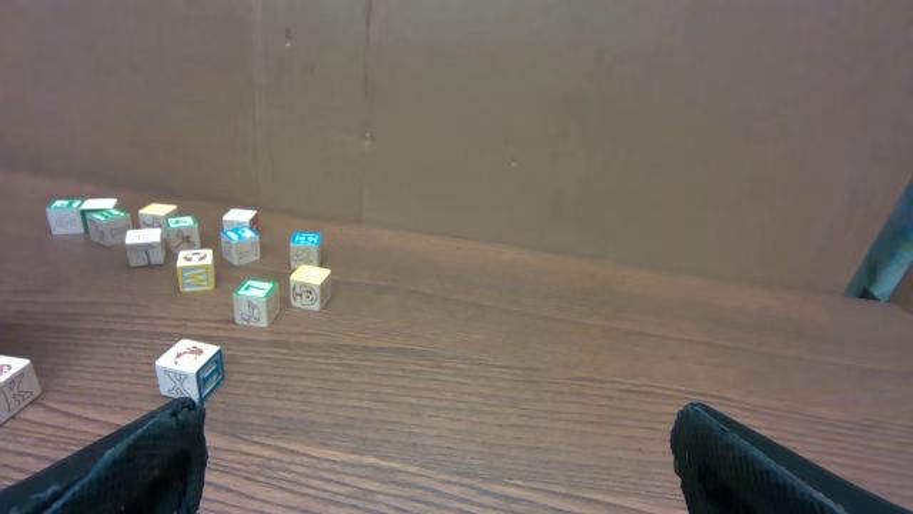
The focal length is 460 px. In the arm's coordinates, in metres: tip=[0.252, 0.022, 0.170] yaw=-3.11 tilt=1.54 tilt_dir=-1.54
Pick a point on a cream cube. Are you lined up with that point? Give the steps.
Cream cube: at (308, 284)
Going straight down, the gripper lands: below the image
Gap right in the image: about -0.118 m
Gap up in the image: about 0.305 m
Image right, in the arm's axes = (cos(yaw), sin(yaw)) = (cos(-3.11), sin(-3.11)) = (-1.000, -0.032)
Image up, in the arm's axes = (-sin(yaw), cos(yaw)) = (0.032, -1.000)
Move = gap right * image right + gap up * image up = -0.118 * (-1.000, -0.032) + 0.305 * (0.032, -1.000) = (0.128, -0.301) m
Target = tip + move = (0.252, 0.022) + (0.128, -0.301) = (0.380, -0.279) m
Length of the move = sqrt(0.128^2 + (-0.301)^2) = 0.327 m
Lined up (within 0.02 m)? 0.327 >= 0.02, so no
